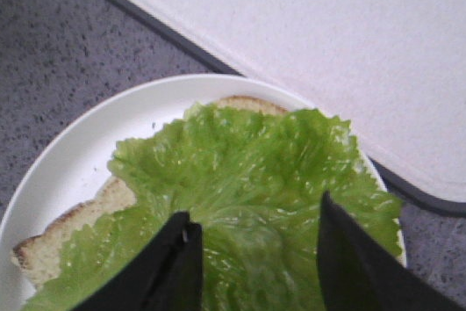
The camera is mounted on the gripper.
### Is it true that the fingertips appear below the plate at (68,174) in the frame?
Yes.

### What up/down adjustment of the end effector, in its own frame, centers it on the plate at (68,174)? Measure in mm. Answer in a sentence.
The gripper's vertical error to the plate at (68,174), expressed in its own frame, is 32 mm down.

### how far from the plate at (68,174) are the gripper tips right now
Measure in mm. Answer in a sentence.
Right now, the plate at (68,174) is 142 mm from the gripper tips.

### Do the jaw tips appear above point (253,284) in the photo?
Yes.

